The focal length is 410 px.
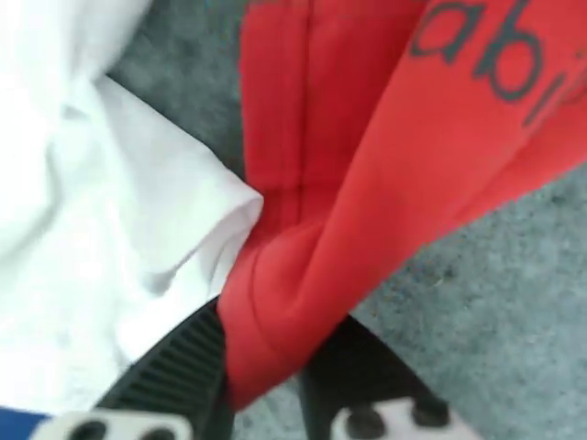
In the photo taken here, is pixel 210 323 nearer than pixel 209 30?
Yes

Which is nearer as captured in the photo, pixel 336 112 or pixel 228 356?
pixel 228 356

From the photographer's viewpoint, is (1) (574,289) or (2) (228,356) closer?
(2) (228,356)

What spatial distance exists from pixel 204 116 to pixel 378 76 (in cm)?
5.7

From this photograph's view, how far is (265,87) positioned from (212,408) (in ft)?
0.29

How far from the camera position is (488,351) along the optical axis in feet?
0.54

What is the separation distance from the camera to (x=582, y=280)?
0.15 meters

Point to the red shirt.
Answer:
[367,183]

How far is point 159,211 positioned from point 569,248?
0.14 meters

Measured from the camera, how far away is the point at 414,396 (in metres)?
0.08

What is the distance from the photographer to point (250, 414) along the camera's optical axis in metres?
0.18

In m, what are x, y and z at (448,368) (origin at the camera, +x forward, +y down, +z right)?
(0.167, 0.060, 0.063)

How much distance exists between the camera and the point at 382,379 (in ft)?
0.28

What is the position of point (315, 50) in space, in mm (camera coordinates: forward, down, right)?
(118, -48, 7)

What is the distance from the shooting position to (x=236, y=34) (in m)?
0.13

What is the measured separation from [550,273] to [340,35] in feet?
0.37

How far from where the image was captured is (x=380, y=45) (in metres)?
0.12

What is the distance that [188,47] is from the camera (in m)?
0.13
